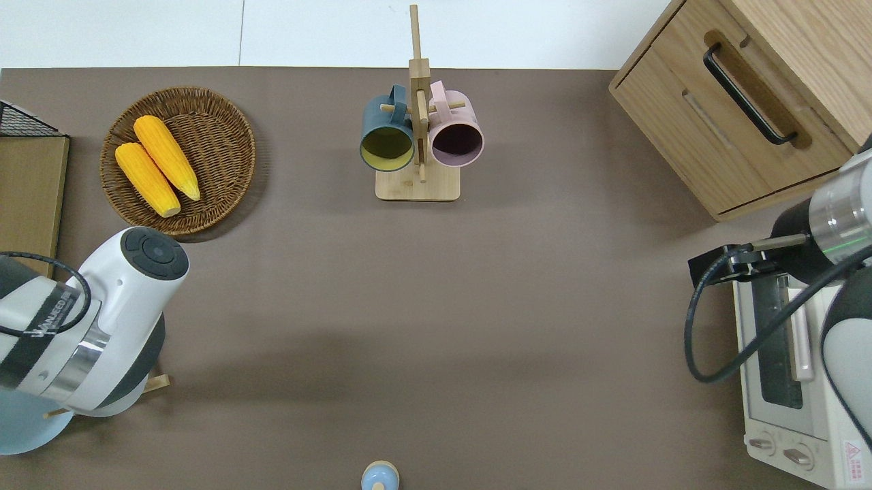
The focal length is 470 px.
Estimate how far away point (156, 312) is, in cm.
47.7
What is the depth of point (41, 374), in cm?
40.7
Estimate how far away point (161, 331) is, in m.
0.493
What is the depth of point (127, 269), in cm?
45.4
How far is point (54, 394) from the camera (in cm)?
42.2
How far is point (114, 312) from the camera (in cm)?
44.3
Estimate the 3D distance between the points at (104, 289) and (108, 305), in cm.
2.9
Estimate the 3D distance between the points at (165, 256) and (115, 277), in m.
0.048
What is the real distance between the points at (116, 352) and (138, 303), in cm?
4.8
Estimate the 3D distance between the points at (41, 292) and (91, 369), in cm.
8.0
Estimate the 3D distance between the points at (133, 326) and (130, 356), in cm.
2.8
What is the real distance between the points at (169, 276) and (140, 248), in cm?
3.9
